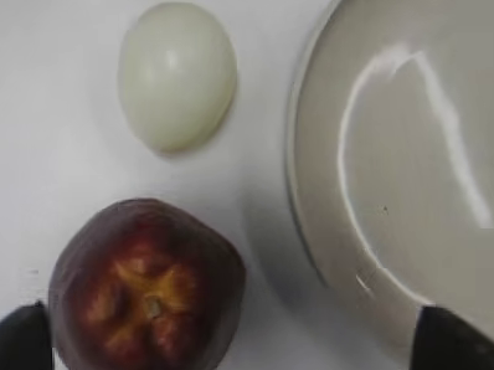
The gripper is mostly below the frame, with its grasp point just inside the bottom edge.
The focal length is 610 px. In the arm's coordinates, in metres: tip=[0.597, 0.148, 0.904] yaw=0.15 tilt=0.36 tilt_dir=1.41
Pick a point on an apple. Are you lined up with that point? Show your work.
Apple: pixel (147, 299)
Going straight down, the gripper lands at: (209, 305)
Error right in the picture ≈ -0.017 m
Error up in the picture ≈ 0.003 m
Picture right, in the arm's axes = (cos(yaw), sin(yaw)) = (cos(0.15), sin(0.15)) = (0.989, 0.149)
Picture up, in the arm's axes = (-sin(yaw), cos(yaw)) = (-0.149, 0.989)
Move = error right * picture right + error up * picture up = -0.017 * (0.989, 0.149) + 0.003 * (-0.149, 0.989) = (-0.017, 0.000) m
Target = tip + move = (0.597, 0.148) + (-0.017, 0.000) = (0.580, 0.148) m
Length of the move = sqrt((-0.017)^2 + 0.000^2) = 0.017 m
Lined up (within 0.02 m)? 0.017 < 0.02, so yes
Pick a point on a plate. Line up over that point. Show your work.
Plate: pixel (466, 148)
Going straight down, the gripper lands at: (209, 305)
Error right in the picture ≈ 0.109 m
Error up in the picture ≈ 0.049 m
Picture right, in the arm's axes = (cos(yaw), sin(yaw)) = (cos(0.15), sin(0.15)) = (0.989, 0.149)
Picture up, in the arm's axes = (-sin(yaw), cos(yaw)) = (-0.149, 0.989)
Move = error right * picture right + error up * picture up = 0.109 * (0.989, 0.149) + 0.049 * (-0.149, 0.989) = (0.100, 0.065) m
Target = tip + move = (0.597, 0.148) + (0.100, 0.065) = (0.697, 0.213) m
Length of the move = sqrt(0.100^2 + 0.065^2) = 0.119 m
Lined up before the move (within 0.02 m)? 0.119 >= 0.02, so no
